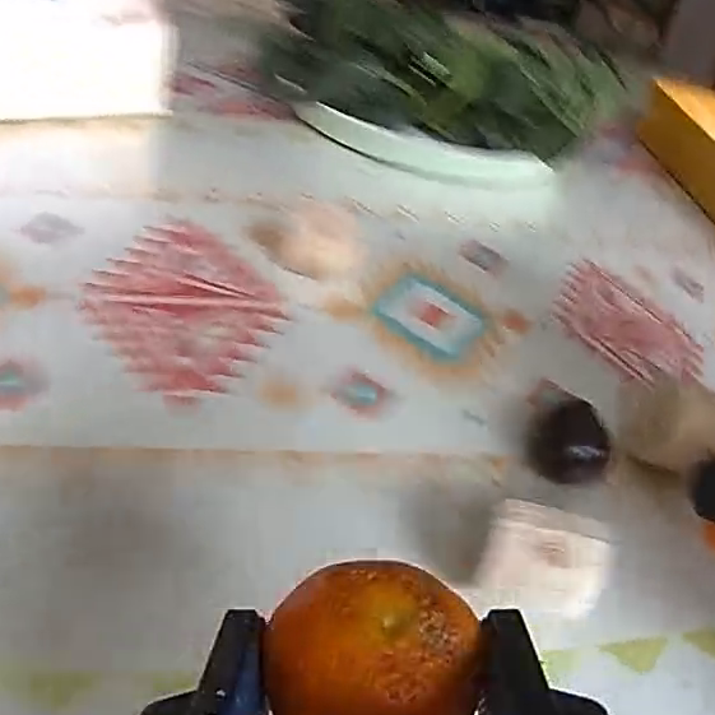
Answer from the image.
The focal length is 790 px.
Q: Could the robot's hand more easily wrap fully around the white tissue box near 19,60 than around the dark fruit near 565,446?
A: No
Q: The left gripper takes the white tissue box near 19,60 and the right gripper takes the dark fruit near 565,446, both held across their width. Which gripper is closed further, right arm or left arm?
A: Right arm
